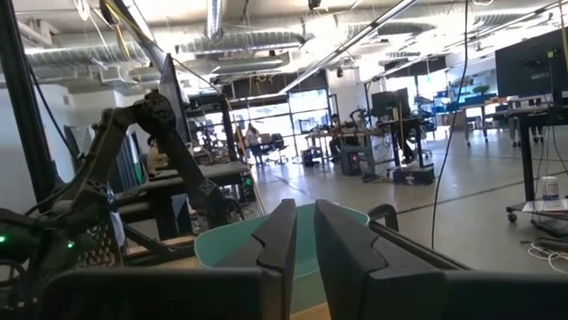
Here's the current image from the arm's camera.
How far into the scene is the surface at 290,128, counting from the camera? ~5.53 meters
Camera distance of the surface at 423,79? ~5.39 meters
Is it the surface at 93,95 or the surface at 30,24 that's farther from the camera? The surface at 93,95
